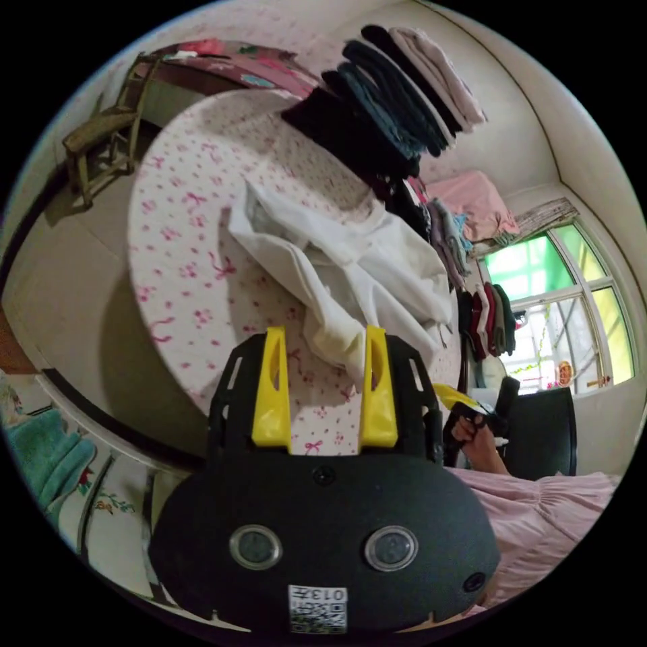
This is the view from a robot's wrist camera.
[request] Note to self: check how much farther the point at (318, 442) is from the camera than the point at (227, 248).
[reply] 3.3 centimeters
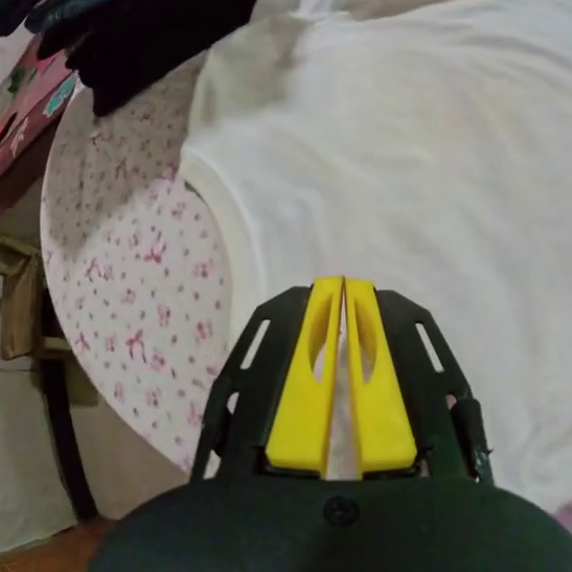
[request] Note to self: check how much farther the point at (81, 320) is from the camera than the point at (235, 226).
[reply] 4.5 centimeters
